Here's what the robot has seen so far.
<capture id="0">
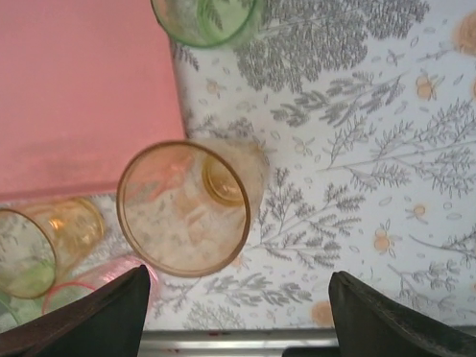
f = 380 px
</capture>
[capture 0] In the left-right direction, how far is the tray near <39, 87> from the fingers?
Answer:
left by 195mm
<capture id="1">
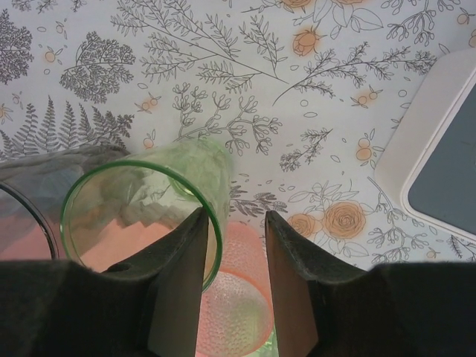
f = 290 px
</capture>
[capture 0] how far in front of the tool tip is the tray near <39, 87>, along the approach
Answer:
about 255mm
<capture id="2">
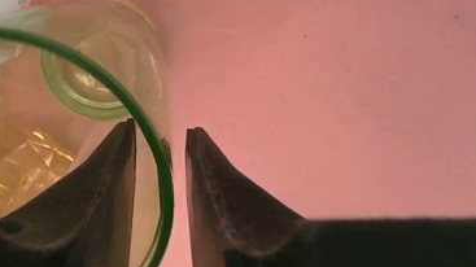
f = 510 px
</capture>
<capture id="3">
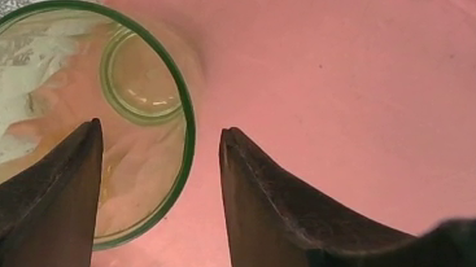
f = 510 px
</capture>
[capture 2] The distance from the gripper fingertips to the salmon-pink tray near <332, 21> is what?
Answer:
about 129mm
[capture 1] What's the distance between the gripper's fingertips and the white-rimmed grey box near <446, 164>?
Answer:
about 151mm
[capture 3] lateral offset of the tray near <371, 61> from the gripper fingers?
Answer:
right by 114mm
